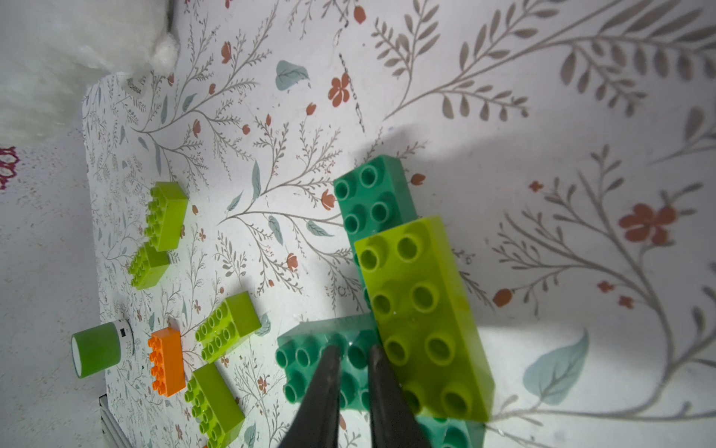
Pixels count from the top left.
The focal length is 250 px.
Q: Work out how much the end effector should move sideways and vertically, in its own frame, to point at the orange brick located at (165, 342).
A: left by 22.0cm, down by 15.8cm
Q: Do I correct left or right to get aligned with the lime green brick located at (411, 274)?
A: right
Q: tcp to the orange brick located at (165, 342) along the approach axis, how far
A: 13.3cm
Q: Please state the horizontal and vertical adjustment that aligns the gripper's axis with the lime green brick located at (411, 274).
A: right by 1.9cm, up by 3.3cm
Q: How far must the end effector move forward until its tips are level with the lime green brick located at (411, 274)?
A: 0.8cm
